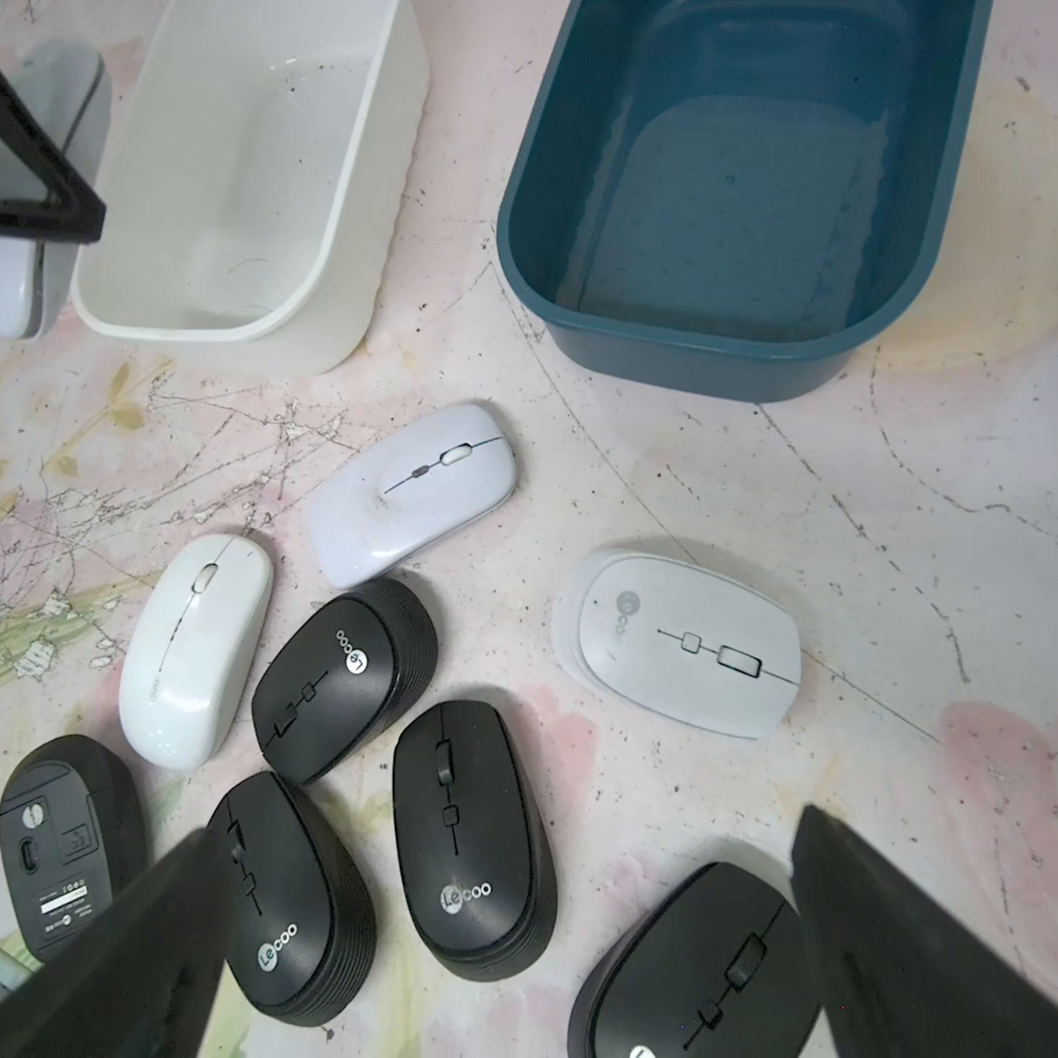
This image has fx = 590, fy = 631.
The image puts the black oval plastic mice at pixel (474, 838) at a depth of 9.1 in.
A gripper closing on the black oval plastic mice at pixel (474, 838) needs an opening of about 2.3 in.
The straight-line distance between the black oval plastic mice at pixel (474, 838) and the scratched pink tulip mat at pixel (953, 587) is 8.2 in.
